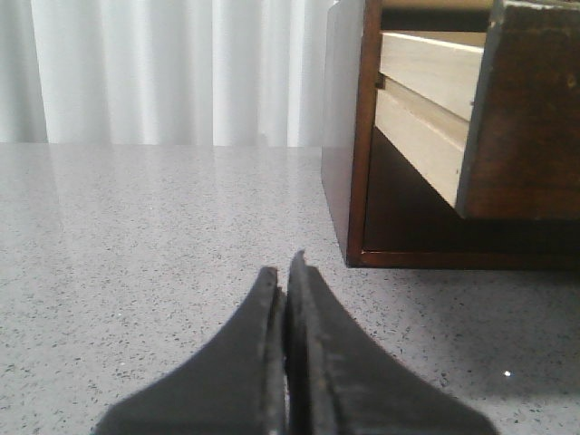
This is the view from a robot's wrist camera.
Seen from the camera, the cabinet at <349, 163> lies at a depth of 34.3 centimeters.
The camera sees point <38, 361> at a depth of 24.9 centimeters.
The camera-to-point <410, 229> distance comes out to 34.7 centimeters.
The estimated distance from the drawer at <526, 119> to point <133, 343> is 23.5 centimeters.
